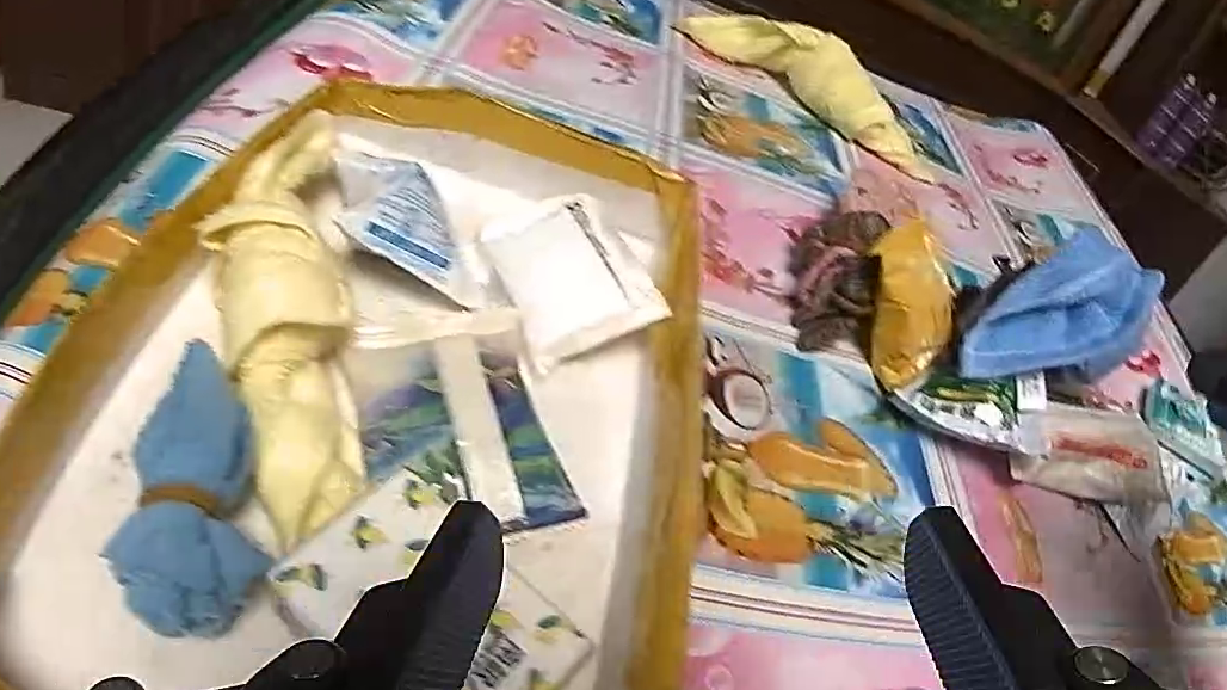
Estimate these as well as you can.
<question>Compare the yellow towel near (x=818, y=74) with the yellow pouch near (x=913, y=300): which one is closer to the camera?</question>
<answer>The yellow pouch is the nearer one.</answer>
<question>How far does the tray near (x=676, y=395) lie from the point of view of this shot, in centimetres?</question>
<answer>About 24.3 centimetres.</answer>
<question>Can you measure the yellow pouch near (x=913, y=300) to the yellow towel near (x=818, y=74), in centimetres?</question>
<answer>Just about 28.9 centimetres.</answer>
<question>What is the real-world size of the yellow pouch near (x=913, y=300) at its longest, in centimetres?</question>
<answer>Roughly 8.5 centimetres.</answer>
